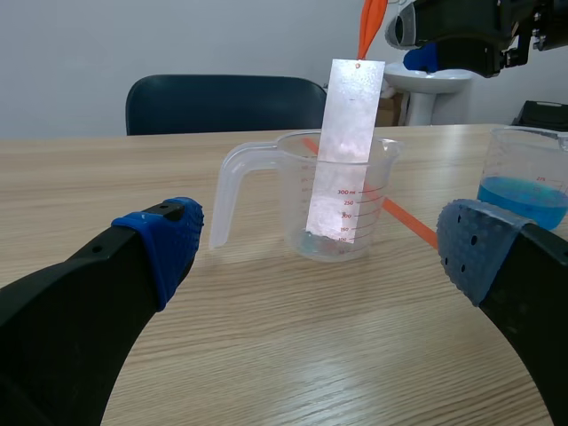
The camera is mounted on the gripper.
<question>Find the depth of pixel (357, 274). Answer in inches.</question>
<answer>10.5in</answer>
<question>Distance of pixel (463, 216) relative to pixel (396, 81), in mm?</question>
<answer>2477mm</answer>
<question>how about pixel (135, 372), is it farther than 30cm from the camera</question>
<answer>no</answer>
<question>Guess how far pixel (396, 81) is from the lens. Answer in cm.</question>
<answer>230.4cm</answer>
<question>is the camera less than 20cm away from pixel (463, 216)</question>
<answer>yes</answer>
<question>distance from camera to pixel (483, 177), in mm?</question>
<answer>350mm</answer>
